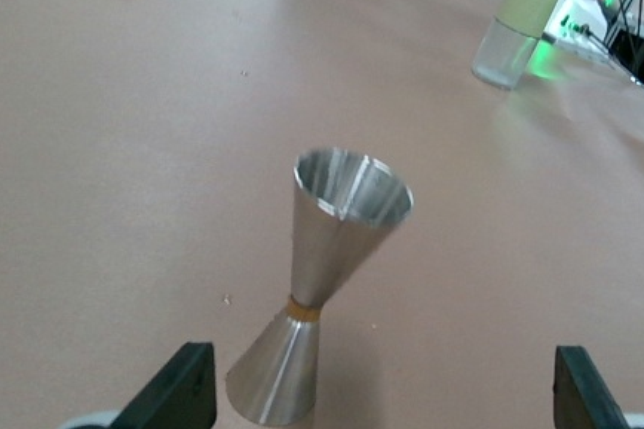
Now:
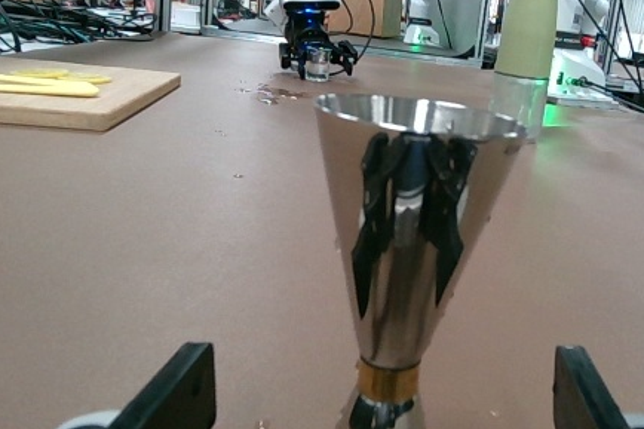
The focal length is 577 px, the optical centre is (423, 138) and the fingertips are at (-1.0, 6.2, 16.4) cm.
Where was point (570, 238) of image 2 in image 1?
[490, 199]
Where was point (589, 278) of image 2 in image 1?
[485, 239]
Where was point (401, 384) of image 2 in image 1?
[309, 315]
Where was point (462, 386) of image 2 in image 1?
[360, 303]
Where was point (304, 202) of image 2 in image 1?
[292, 115]
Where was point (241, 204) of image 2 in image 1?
[241, 105]
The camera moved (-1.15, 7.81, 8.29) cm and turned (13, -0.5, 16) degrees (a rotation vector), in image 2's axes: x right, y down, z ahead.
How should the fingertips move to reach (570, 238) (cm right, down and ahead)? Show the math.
Match in image 1: (490, 199)
Lens distortion: small
With the camera's turn undone = (490, 199) rotated by (-13, 0.5, -16) degrees = (532, 312)
Disparity in y = 312 − 238 = 74 px
Pixels from centre = 312 − 138 = 174 px
Depth = (focal length × move down − pixels from centre × move ahead) / disparity = (577 × 7.81 − 174 × 8.29) / 74 = (4506.37 − 1442.46) / 74 = 3063.91 / 74 = 41.4 cm
Right of the camera = (x − centre x) × depth / focal length = (570 − 423) × 41.4 / 577 = 10.5 cm
Down from the camera = (y − centre y) × depth / focal length = (238 − 138) × 41.4 / 577 = 7.2 cm
From the fingertips = (right, down, depth) − fingertips = (10.5, 7.2, 41.4) − (-1.0, 6.2, 16.4) = (11.5, 1.0, 25.0) cm
If I closed now, would that point be between the fingertips? no
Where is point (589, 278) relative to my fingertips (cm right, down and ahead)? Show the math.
Match in image 1: (485, 239)
Lens distortion: small
With the camera's turn undone = (485, 239) rotated by (-13, 0.5, -16) degrees = (540, 357)
Disparity in y = 357 − 278 = 79 px
Pixels from centre = 357 − 138 = 219 px
Depth = (focal length × move down − pixels from centre × move ahead) / disparity = (577 × 7.81 − 219 × 8.29) / 79 = (4506.37 − 1815.51) / 79 = 2690.86 / 79 = 34.1 cm
Right of the camera = (x − centre x) × depth / focal length = (589 − 423) × 34.1 / 577 = 9.8 cm
Down from the camera = (y − centre y) × depth / focal length = (278 − 138) × 34.1 / 577 = 8.3 cm
From the fingertips = (right, down, depth) − fingertips = (9.8, 8.3, 34.1) − (-1.0, 6.2, 16.4) = (10.8, 2.1, 17.7) cm
If I closed now, would that point be between the fingertips? no
